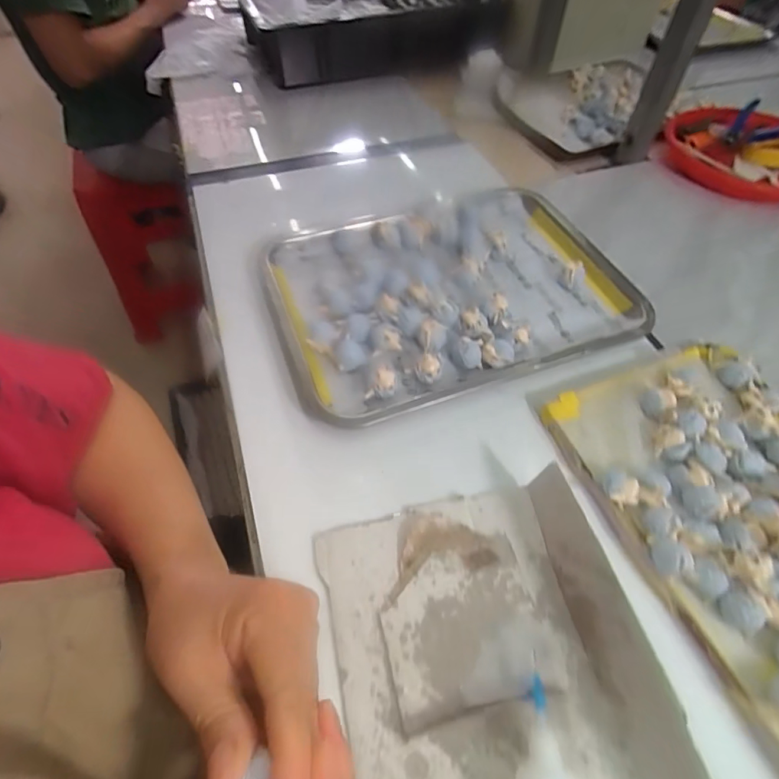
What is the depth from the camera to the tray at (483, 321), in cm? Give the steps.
Edges: (302, 404), (645, 296)
Actual size across the line of sight ≈ 37.3 cm
Apparent size = √((645 - 302)² + (404 - 296)²) = 360 px
Focal length ≈ 450 px
Depth = focal length × actual size / apparent size = 450 × 37.3 / 360 = 46.6 cm
